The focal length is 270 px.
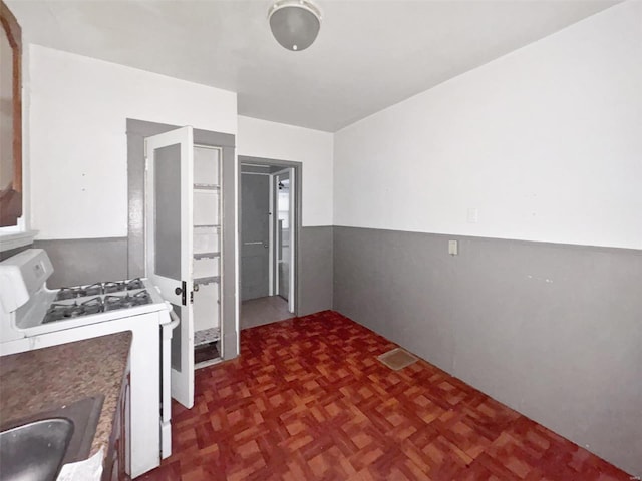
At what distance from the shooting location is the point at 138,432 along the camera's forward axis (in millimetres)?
1455

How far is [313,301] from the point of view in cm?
382

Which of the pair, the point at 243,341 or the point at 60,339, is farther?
the point at 243,341

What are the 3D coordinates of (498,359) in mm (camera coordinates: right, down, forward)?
(1352, 908, 2074)

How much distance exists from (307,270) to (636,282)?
296cm

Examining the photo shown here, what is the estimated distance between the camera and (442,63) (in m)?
2.07

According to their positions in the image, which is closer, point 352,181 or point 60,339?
point 60,339

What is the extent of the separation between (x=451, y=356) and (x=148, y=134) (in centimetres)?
317

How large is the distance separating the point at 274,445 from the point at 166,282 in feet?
4.42

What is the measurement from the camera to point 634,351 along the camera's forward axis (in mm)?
1482

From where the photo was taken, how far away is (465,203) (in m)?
2.25

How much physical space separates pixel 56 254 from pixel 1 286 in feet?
3.38

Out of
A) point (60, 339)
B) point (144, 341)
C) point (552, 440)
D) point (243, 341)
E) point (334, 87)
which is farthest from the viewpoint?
point (243, 341)

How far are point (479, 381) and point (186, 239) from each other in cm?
251

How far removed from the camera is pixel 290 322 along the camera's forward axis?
3580 millimetres

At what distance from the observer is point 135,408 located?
4.71 feet

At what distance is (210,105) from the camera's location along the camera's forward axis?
2.48 meters

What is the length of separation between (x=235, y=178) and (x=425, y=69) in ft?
6.19

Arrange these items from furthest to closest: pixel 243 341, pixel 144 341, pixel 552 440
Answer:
pixel 243 341, pixel 552 440, pixel 144 341

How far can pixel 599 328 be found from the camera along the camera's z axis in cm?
160

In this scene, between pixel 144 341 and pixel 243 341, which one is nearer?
pixel 144 341

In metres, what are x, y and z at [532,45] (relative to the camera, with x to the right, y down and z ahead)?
(1.41, -1.31, 1.82)

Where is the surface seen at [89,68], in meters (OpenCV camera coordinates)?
(-1.71, -1.27, 2.01)
